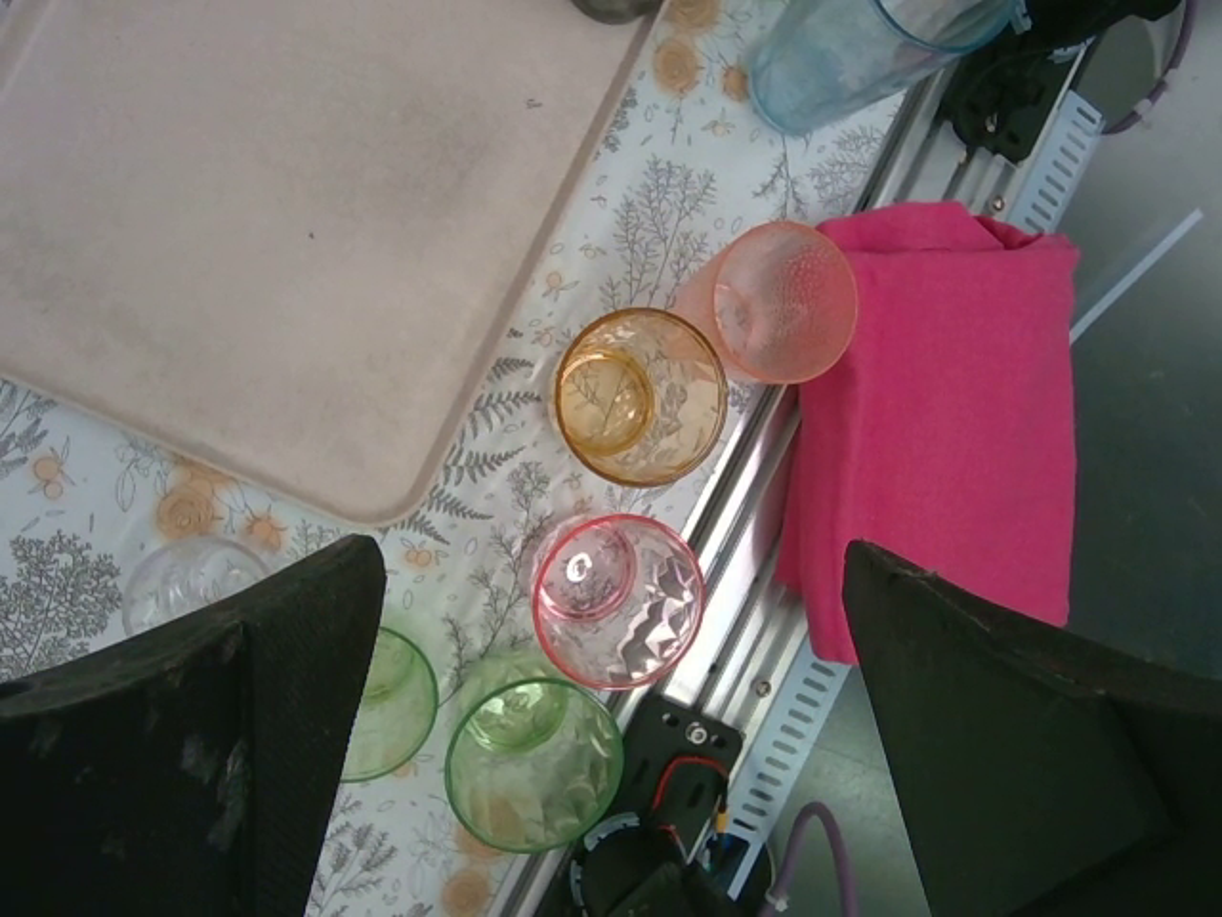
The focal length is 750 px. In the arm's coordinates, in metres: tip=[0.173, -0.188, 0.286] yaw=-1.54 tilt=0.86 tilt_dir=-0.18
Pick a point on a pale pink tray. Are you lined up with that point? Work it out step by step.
Pale pink tray: at (285, 213)
Spot straight below the gripper: (500, 475)
Error right in the image ≈ -0.111 m
Error up in the image ≈ 0.139 m
Image right, in the arm's axes = (cos(yaw), sin(yaw)) = (cos(-1.54), sin(-1.54)) = (0.031, -1.000)
Image up, in the arm's axes = (-sin(yaw), cos(yaw)) = (1.000, 0.031)
Move = error right × image right + error up × image up = -0.111 × (0.031, -1.000) + 0.139 × (1.000, 0.031) = (0.136, 0.115) m
New position = tip + move = (0.173, -0.188) + (0.136, 0.115) = (0.309, -0.073) m
Distance to move = √(0.136² + 0.115²) = 0.178 m
Lined up (within 0.02 m)? 0.178 ≥ 0.02, so no
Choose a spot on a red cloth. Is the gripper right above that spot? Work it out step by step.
Red cloth: at (946, 421)
Spot straight below the gripper: (500, 475)
Error right in the image ≈ 0.253 m
Error up in the image ≈ 0.029 m
Image right, in the arm's axes = (cos(yaw), sin(yaw)) = (cos(-1.54), sin(-1.54)) = (0.031, -1.000)
Image up, in the arm's axes = (-sin(yaw), cos(yaw)) = (1.000, 0.031)
Move = error right × image right + error up × image up = 0.253 × (0.031, -1.000) + 0.029 × (1.000, 0.031) = (0.037, -0.252) m
New position = tip + move = (0.173, -0.188) + (0.037, -0.252) = (0.210, -0.440) m
Distance to move = √(0.037² + (-0.252)²) = 0.255 m
Lined up (within 0.02 m)? 0.255 ≥ 0.02, so no
